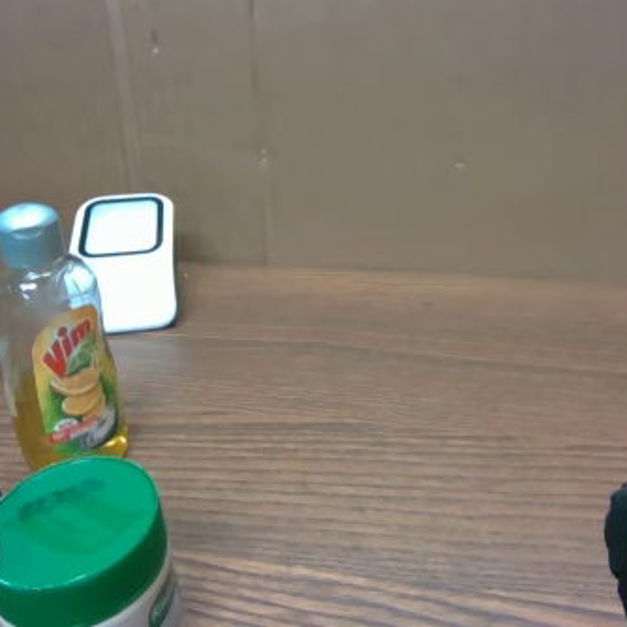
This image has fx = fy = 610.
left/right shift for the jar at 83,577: left 8.1 centimeters
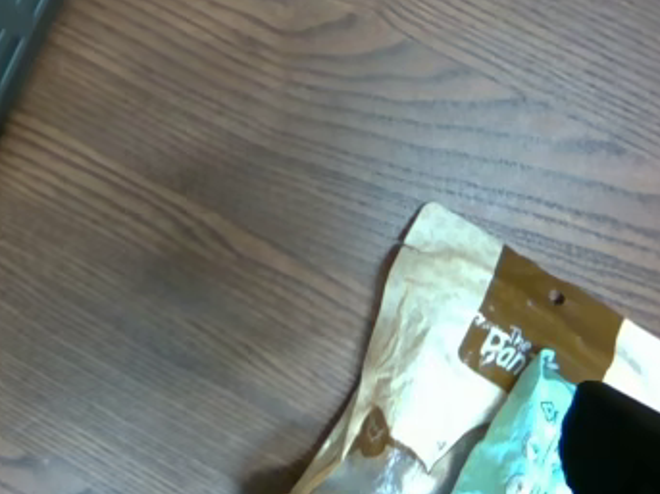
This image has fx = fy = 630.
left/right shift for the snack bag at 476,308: right 10.5 centimeters
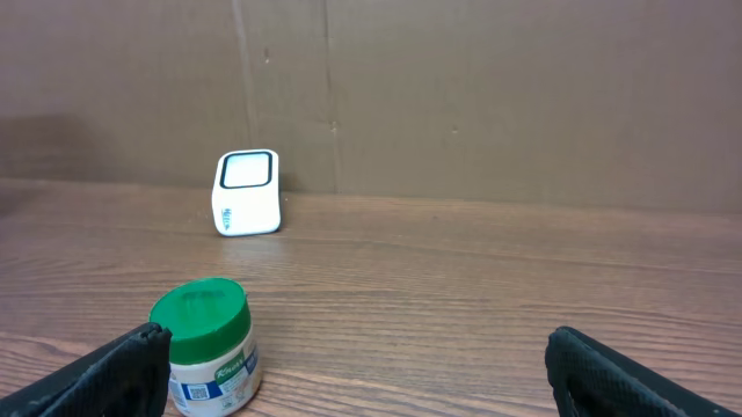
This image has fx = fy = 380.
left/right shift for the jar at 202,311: left 11.7 centimeters
